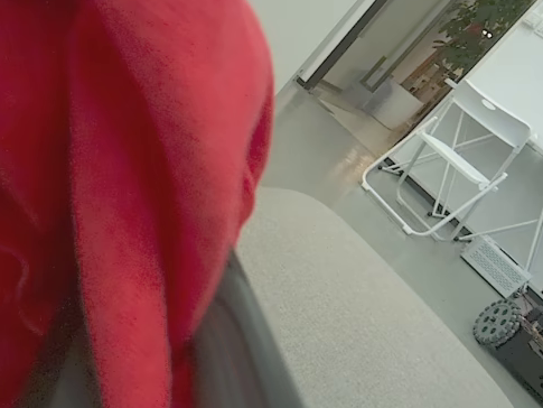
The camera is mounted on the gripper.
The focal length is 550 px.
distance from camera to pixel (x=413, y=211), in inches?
That's 146.4 inches.
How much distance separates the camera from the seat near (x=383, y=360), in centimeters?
Maybe 66.0 centimeters.
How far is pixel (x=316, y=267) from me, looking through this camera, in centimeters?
The depth is 72.9 centimeters.
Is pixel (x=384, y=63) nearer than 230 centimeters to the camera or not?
no
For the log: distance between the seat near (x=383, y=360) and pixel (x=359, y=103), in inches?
It's about 180.2 inches.
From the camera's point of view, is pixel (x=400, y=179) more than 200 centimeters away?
yes
